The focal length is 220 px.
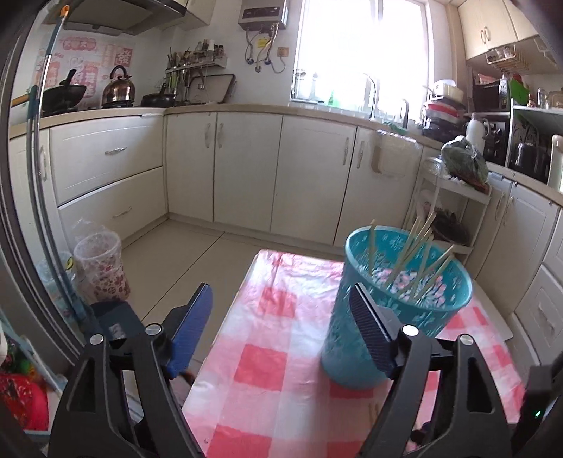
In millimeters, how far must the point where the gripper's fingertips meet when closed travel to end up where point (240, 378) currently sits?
152

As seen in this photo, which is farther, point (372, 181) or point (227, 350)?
point (372, 181)

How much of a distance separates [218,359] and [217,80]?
1.802 meters

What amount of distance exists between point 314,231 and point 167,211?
39.41 inches

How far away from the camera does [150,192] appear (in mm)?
1159

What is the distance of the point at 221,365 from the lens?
20.5cm

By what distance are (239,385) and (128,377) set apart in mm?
591

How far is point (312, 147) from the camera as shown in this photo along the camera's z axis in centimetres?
102.4

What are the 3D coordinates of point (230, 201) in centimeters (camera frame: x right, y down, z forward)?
(-29.2, -16.3, 124.7)

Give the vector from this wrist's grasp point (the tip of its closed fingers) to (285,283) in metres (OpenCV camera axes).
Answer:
(0.010, 0.056, 0.224)

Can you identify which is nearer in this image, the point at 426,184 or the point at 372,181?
the point at 426,184

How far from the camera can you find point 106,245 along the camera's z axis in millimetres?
660

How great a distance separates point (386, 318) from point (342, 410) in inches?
7.28

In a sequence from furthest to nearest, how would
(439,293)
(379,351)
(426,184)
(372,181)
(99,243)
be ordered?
(372,181) > (426,184) > (99,243) > (439,293) > (379,351)

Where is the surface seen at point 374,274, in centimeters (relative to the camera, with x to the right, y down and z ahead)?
(10.9, 5.2, 22.9)

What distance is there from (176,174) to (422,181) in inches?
55.64

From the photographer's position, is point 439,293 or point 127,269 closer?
point 439,293

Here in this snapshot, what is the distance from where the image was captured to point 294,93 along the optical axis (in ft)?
4.661

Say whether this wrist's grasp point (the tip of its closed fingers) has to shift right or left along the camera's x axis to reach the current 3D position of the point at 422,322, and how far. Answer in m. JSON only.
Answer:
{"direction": "right", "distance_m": 0.103}

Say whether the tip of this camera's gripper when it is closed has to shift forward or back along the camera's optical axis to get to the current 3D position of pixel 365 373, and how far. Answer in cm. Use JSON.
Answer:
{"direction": "forward", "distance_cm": 3.9}

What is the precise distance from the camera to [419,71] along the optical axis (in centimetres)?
110.9

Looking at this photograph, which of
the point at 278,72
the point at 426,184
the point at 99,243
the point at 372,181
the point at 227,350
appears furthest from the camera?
the point at 278,72

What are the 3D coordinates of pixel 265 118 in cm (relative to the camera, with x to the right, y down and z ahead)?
(-7.2, -56.4, 100.7)

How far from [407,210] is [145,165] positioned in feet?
4.942

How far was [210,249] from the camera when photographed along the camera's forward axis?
117.9cm

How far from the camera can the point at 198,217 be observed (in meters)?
1.348

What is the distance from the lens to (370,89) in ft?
4.231
